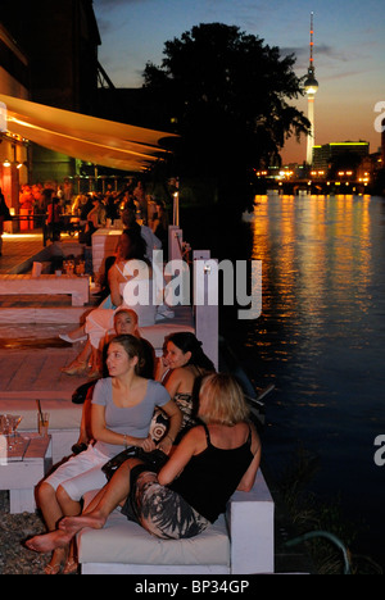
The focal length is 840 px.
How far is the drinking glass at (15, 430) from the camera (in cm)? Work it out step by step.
Edge pixels: (17, 415), (15, 444)
Actual size ≈ 21.1 cm
Size in pixels = √((17 − 15)² + (444 − 415)²) = 29 px
Depth = focal length × actual size ÷ size in pixels = 840 × 21.1 ÷ 29 = 611.2 cm
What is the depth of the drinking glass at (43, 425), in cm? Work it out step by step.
Edge pixels: (42, 412), (42, 436)
Actual size ≈ 17.9 cm
Size in pixels = 436 − 412 = 24 px
Depth = focal length × actual size ÷ size in pixels = 840 × 17.9 ÷ 24 = 626.5 cm
